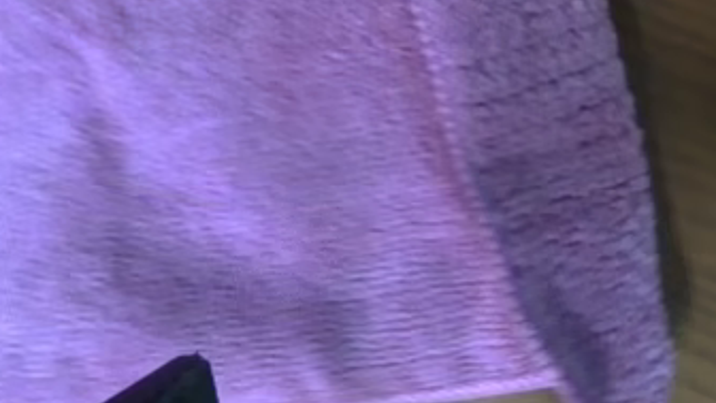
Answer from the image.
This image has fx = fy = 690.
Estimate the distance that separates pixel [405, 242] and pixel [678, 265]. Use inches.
about 2.5 inches
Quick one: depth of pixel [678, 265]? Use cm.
about 14.8 centimetres
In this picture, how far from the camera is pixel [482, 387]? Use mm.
about 164 millimetres
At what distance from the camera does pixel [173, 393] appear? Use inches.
about 3.5 inches
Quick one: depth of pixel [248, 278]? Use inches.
about 6.8 inches
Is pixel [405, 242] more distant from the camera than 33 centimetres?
no
